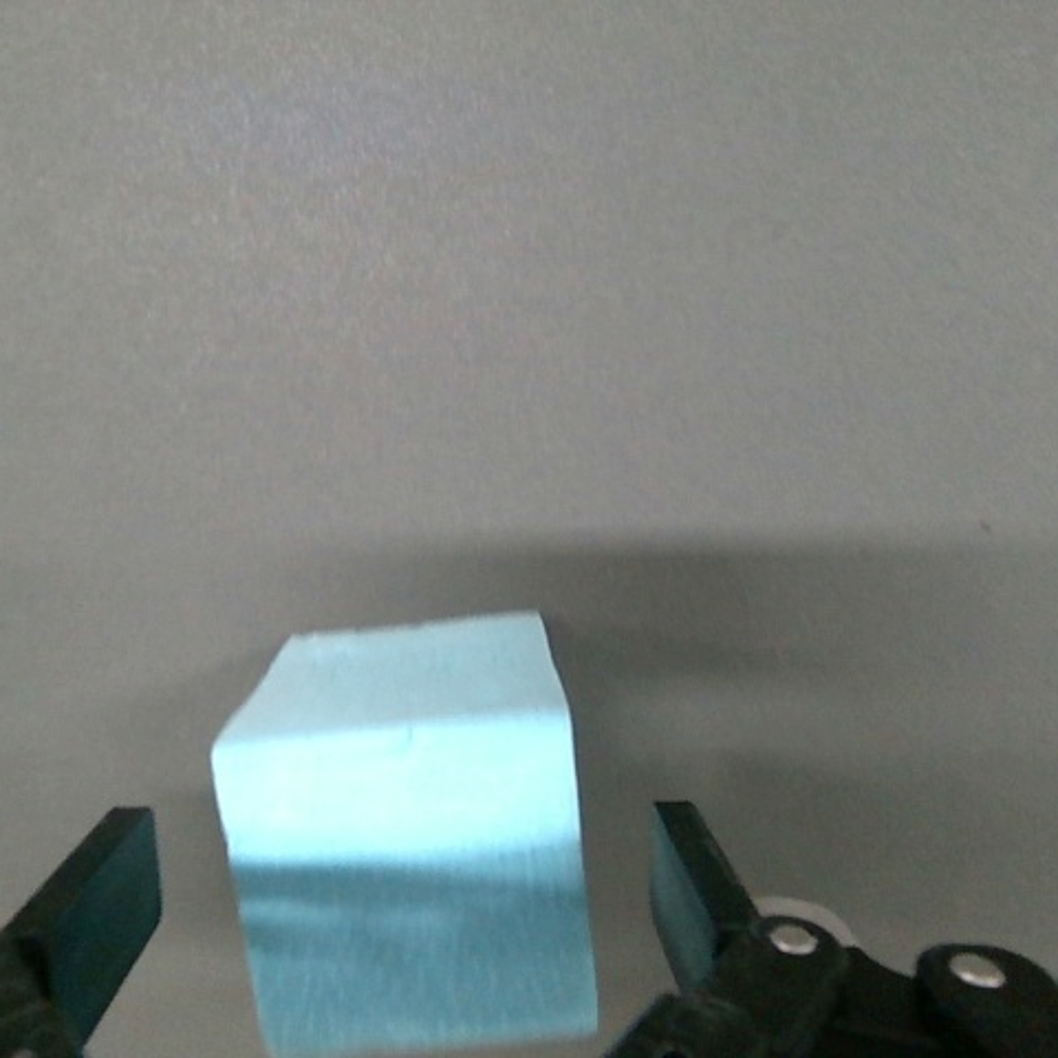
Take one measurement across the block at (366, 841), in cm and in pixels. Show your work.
Physical size: about 5.7 cm
Edge pixels: (228, 854), (579, 823)
Apparent size = sqrt((579 - 228)^2 + (854 - 823)^2) = 352 px
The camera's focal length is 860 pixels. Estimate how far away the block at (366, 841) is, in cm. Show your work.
Distance = focal length * physical size / apparent size = 860 * 5.7 / 352 = 13.9 cm
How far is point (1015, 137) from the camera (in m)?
0.174
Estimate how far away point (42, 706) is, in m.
0.201
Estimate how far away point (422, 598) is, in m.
0.193
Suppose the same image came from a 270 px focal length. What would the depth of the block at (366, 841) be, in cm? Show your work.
Distance = focal length * physical size / apparent size = 270 * 5.7 / 352 = 4.4 cm
